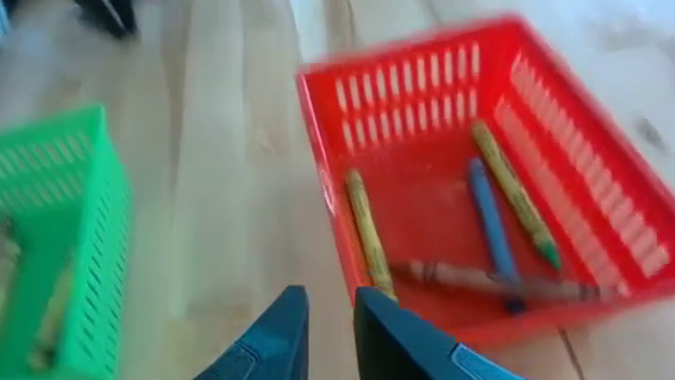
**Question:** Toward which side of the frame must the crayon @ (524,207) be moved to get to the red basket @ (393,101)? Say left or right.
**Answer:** Left

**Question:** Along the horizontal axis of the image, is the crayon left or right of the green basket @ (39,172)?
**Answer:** Right

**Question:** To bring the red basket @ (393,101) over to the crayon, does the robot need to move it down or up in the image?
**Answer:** Down

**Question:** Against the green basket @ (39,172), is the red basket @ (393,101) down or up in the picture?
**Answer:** Up

